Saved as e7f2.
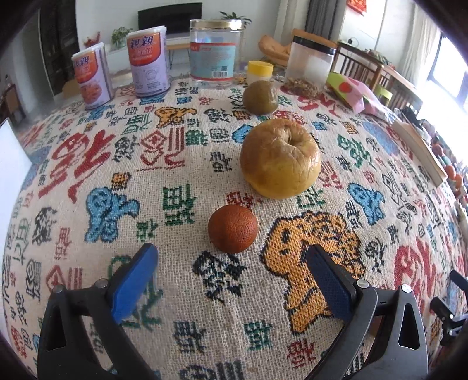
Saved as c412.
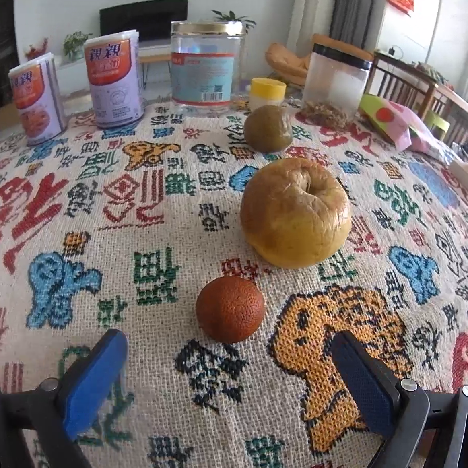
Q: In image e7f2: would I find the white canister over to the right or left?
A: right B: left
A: B
